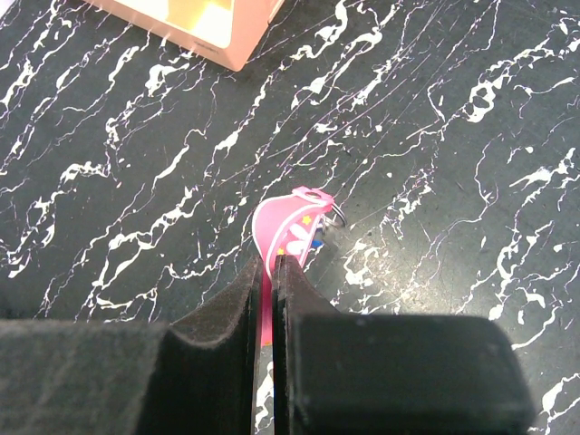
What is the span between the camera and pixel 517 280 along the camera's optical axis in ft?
1.00

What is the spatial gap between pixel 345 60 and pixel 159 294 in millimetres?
309

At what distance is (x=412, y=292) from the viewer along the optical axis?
318mm

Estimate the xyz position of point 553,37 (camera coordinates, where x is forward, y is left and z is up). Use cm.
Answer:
(33.4, -24.8, 17.3)

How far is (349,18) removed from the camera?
0.38m

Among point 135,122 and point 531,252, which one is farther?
point 135,122

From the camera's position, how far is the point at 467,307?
1.009 ft

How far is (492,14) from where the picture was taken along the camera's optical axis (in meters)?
0.35

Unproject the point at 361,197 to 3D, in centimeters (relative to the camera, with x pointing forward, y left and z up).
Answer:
(34.2, -6.7, 2.3)

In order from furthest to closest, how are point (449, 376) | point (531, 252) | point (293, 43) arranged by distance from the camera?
point (293, 43) > point (531, 252) > point (449, 376)

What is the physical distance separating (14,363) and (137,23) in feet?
1.60

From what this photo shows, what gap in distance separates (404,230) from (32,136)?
447 mm

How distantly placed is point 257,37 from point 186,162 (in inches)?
6.20

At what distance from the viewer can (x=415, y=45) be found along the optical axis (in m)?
0.36

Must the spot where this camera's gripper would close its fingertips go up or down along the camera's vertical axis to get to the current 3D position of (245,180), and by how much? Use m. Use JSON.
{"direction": "up", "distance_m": 0.058}

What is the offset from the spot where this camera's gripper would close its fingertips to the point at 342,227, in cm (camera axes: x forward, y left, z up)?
(19.1, -5.7, 1.1)

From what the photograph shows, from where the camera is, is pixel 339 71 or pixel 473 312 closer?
pixel 473 312

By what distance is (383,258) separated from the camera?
0.33m

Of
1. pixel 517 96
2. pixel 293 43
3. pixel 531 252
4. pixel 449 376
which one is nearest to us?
pixel 449 376

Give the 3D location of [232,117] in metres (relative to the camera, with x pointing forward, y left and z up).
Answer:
(0.382, 0.062, 0.111)

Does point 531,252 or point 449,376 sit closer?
point 449,376

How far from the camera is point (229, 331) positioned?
0.07 meters

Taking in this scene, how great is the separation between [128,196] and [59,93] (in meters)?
0.17

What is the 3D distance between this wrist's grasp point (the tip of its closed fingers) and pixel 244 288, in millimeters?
48

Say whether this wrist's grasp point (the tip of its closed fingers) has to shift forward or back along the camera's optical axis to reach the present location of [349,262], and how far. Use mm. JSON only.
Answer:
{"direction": "forward", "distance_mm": 184}

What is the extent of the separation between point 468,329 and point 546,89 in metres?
0.39

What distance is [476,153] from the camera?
1.078 ft
